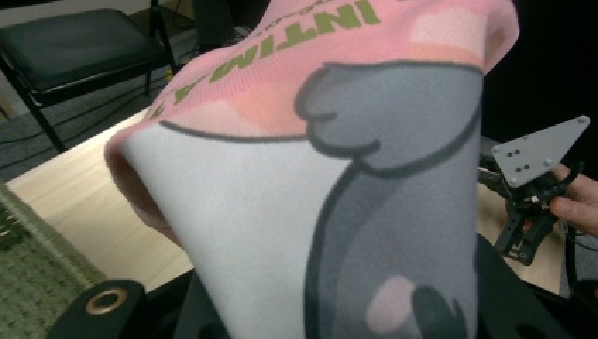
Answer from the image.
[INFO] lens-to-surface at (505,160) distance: 323mm
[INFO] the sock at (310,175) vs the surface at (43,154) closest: the sock at (310,175)
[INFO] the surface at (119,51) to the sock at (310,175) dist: 1136mm
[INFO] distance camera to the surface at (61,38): 972mm
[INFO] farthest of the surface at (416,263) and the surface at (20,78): the surface at (20,78)
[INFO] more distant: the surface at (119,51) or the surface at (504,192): the surface at (119,51)
